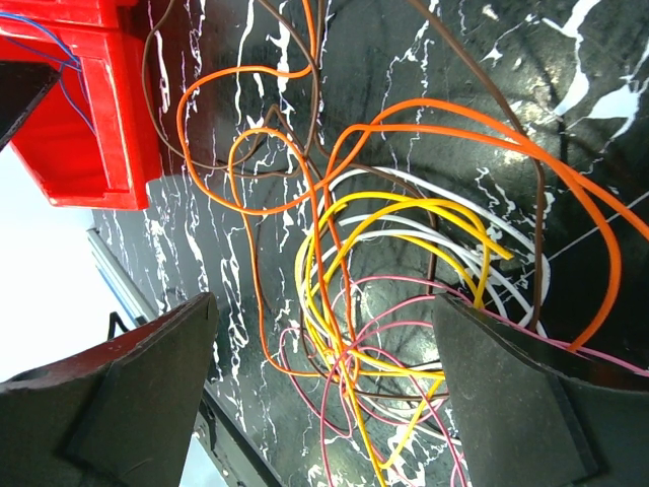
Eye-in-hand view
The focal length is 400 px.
How far are point [208, 238] and point [523, 440] from each other? I need it in cm. It's about 25.4 cm.
Could you figure out which of point [39, 93] and point [528, 466] is farther away? My answer is point [39, 93].
Give me the direct distance from point [295, 274] to point [265, 460]. I need it in cm. I get 24.3 cm.
Depth estimate for point [523, 440], please. I need it in cm. About 7.8 cm from the camera.
Depth reading at point [336, 161]? I need it in cm. About 16.7 cm.
